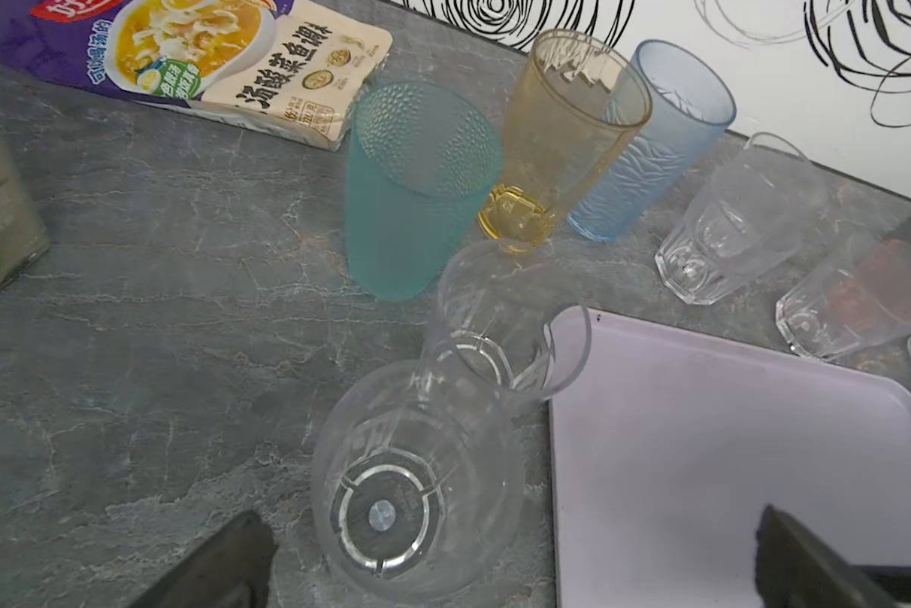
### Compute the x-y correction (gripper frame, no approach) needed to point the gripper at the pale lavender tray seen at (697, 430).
Right by 13.2 cm, down by 19.2 cm.

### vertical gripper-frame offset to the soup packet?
Up by 5.7 cm.

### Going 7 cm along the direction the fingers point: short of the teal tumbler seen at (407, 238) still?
Yes.

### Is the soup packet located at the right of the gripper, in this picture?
No.

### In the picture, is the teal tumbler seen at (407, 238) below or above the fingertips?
Above.

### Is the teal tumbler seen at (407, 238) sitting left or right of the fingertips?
Left.

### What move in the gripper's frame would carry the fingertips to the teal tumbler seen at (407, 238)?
Left by 5.7 cm, down by 3.2 cm, forward by 17.9 cm.

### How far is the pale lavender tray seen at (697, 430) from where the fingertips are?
Around 31.2 cm.

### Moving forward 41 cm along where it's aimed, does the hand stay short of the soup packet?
No.

